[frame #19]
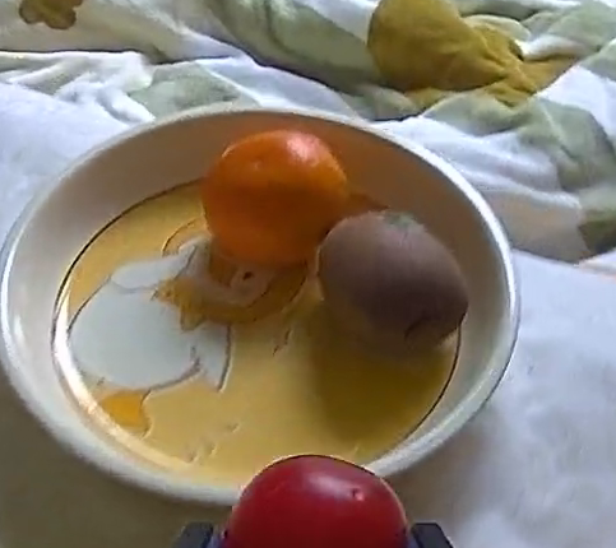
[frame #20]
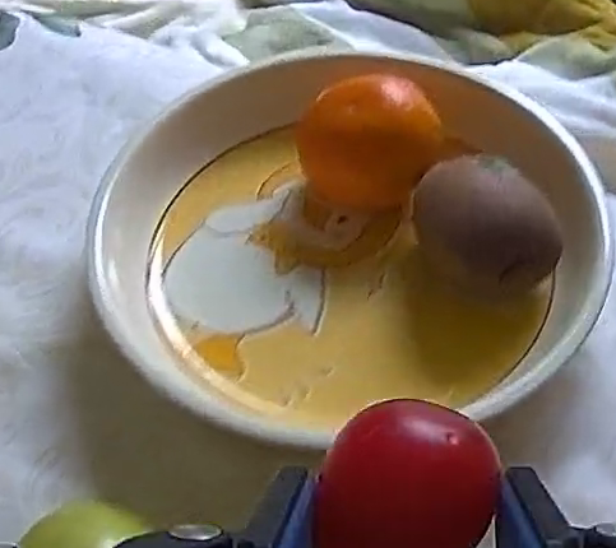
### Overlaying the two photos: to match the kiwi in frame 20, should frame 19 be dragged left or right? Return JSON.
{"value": "right"}

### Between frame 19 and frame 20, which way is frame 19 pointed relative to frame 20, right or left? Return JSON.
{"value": "right"}

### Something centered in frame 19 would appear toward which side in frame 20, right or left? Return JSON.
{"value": "right"}

